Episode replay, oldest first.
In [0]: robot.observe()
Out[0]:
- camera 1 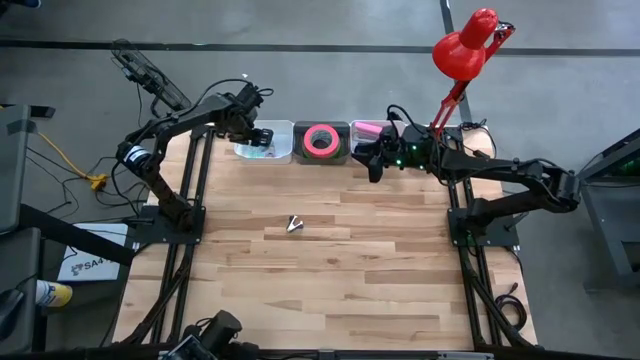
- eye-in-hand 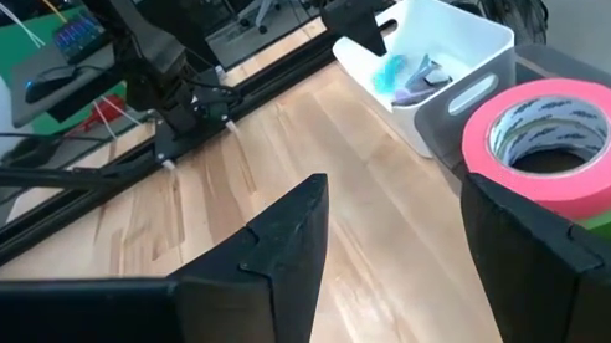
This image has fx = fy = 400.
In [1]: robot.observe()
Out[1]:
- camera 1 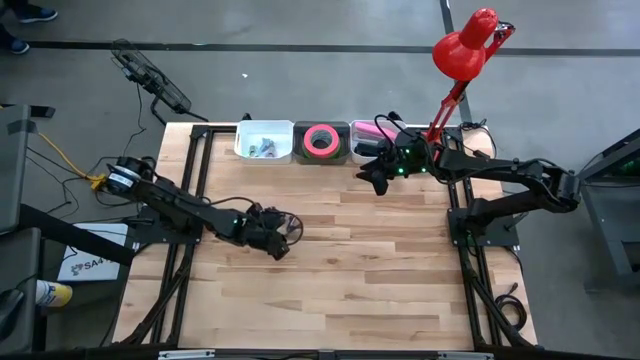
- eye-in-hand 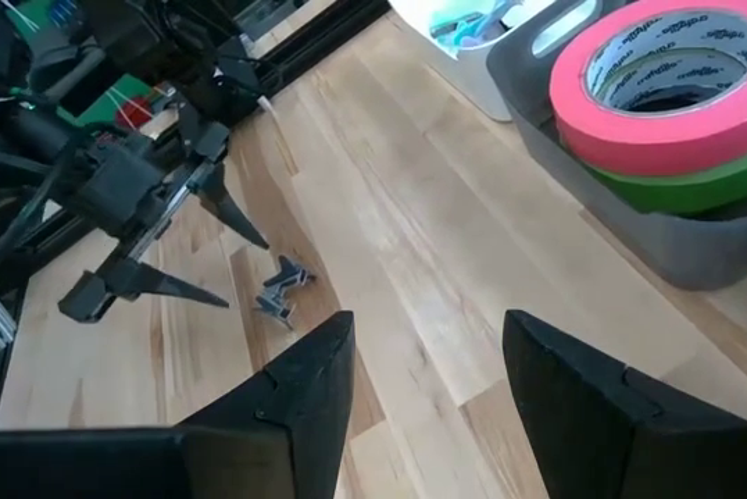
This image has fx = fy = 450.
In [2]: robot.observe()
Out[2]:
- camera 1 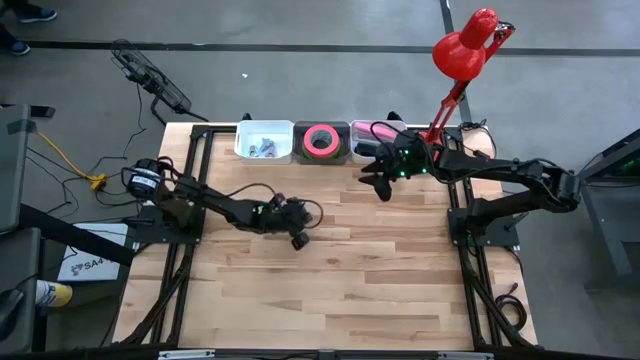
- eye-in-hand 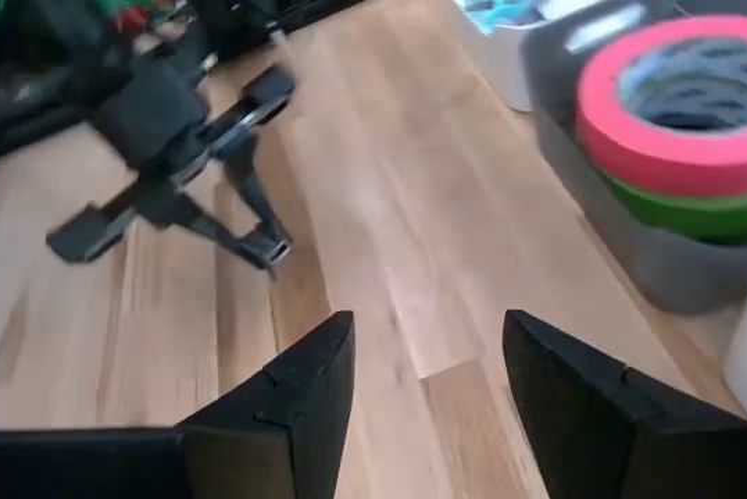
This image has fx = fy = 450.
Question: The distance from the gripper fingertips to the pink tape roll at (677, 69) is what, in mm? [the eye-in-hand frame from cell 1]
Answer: 268 mm.

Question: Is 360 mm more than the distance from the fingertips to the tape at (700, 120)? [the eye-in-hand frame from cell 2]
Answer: Yes.

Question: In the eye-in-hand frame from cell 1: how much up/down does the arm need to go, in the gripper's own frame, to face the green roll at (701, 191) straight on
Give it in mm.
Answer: 5 mm up.

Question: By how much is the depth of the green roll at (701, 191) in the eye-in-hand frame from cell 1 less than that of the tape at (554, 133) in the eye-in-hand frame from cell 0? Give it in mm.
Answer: 103 mm.

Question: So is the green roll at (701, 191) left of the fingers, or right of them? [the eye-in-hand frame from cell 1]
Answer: Right.

